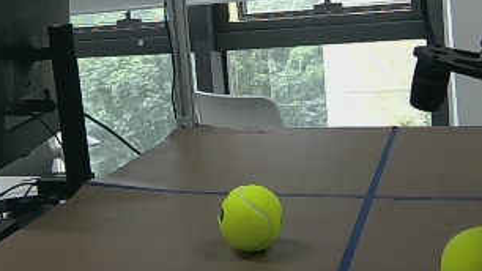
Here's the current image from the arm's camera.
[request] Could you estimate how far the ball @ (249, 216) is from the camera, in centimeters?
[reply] 73.8 cm
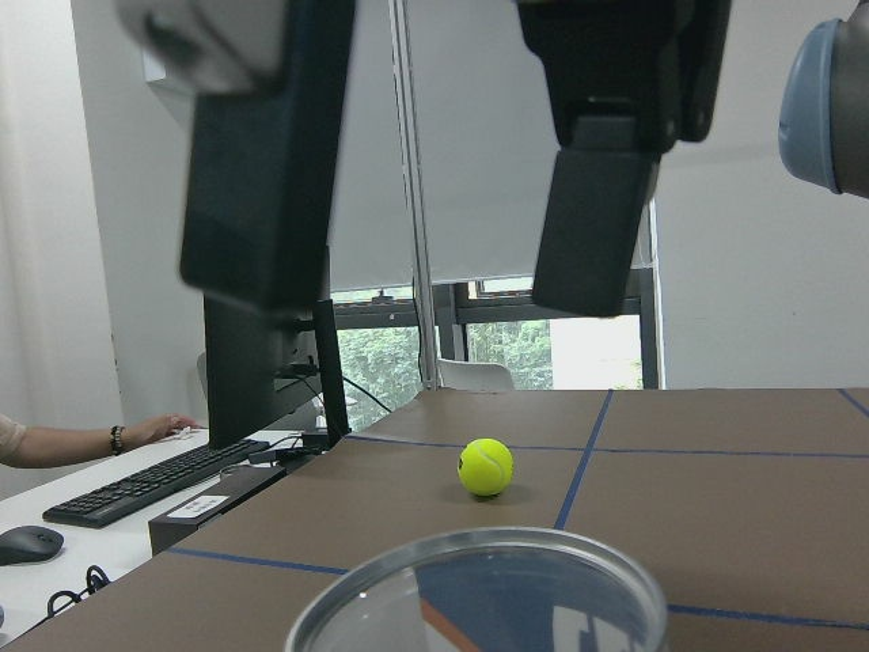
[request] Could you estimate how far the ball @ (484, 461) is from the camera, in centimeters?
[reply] 73.9 cm
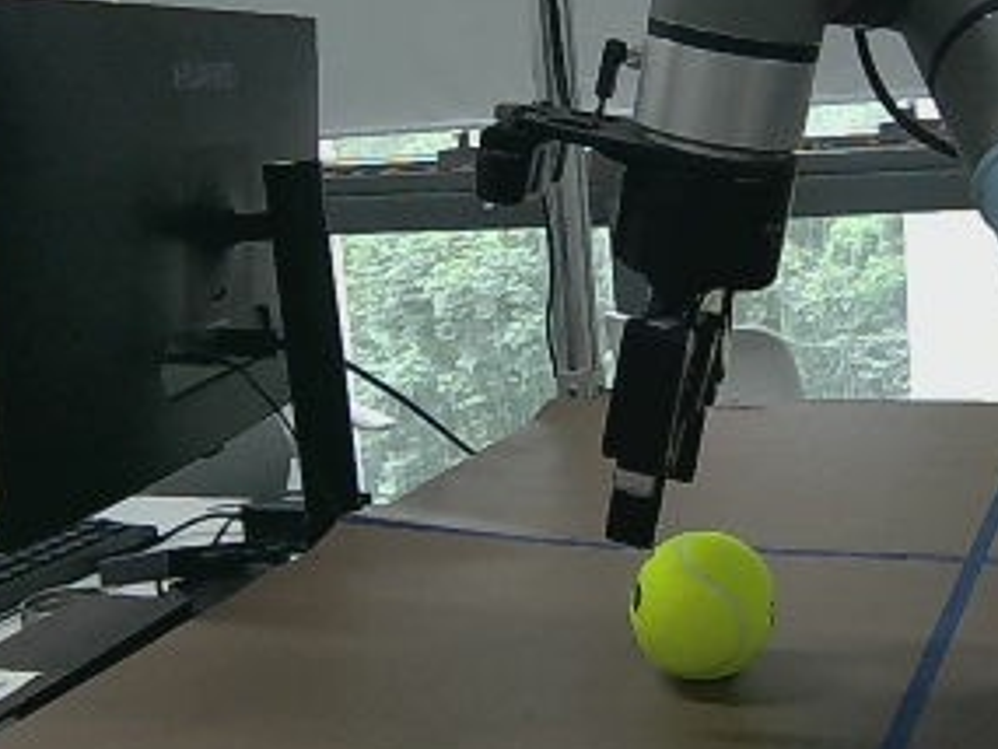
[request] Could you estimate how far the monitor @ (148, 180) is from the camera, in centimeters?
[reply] 106.8 cm
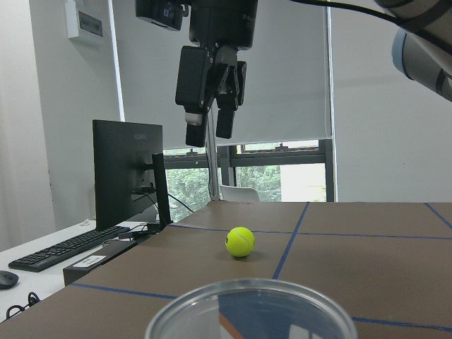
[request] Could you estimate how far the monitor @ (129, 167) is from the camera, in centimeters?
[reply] 107.8 cm
